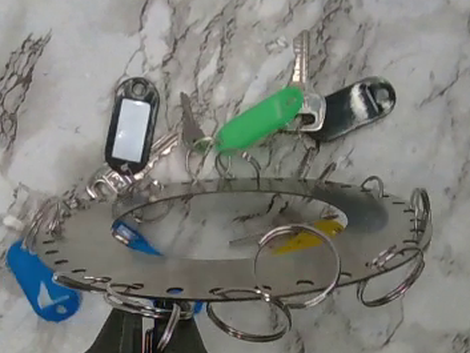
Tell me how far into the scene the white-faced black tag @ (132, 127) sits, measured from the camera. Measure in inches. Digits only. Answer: 10.4
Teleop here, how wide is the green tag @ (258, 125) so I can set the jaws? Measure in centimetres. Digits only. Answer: 1.7
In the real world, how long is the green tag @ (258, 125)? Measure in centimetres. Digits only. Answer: 4.7
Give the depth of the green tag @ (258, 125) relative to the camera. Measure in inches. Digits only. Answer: 9.7
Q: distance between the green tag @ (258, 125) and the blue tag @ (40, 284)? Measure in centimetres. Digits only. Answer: 12.8
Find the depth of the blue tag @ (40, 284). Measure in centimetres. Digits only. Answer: 24.8
